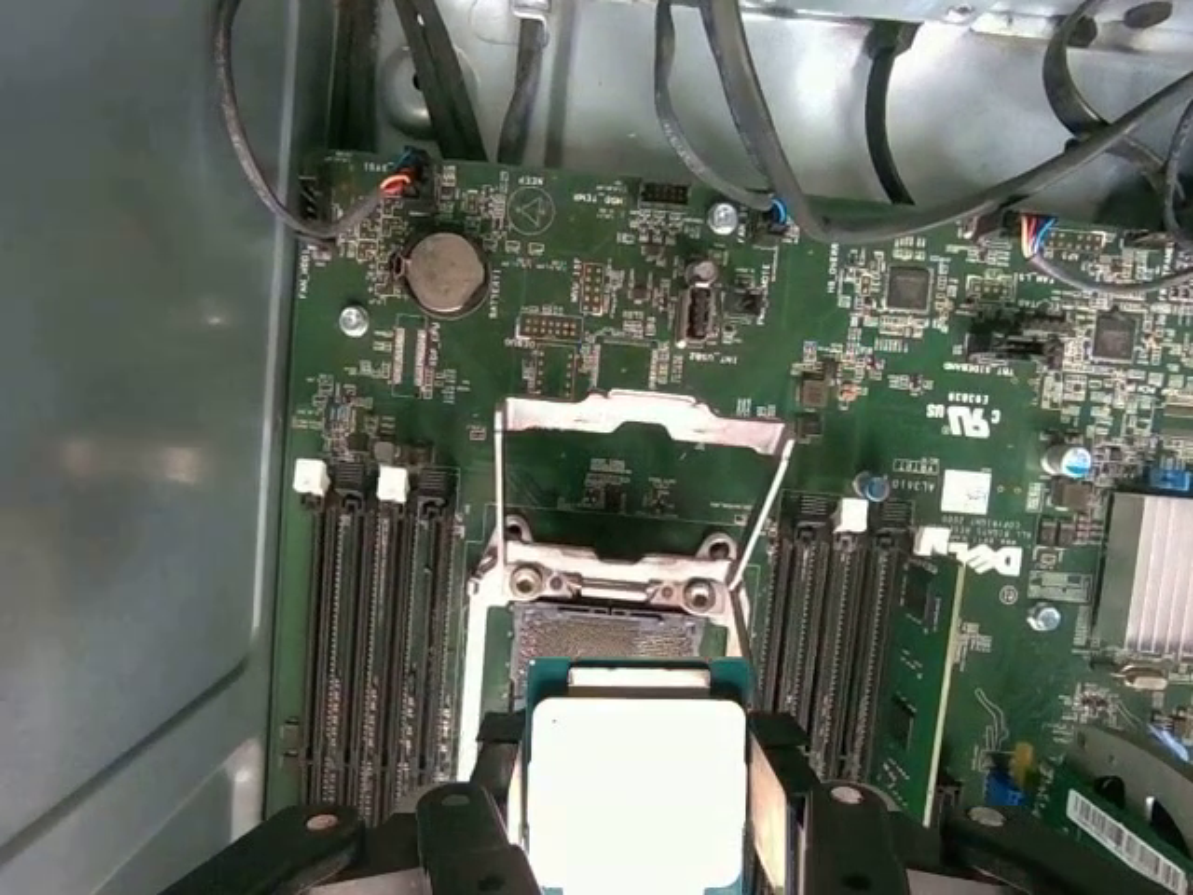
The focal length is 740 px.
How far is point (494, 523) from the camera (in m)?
0.202
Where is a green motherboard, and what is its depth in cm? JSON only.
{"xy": [959, 396], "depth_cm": 20.3}
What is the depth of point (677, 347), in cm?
20.0
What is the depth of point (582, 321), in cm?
19.9
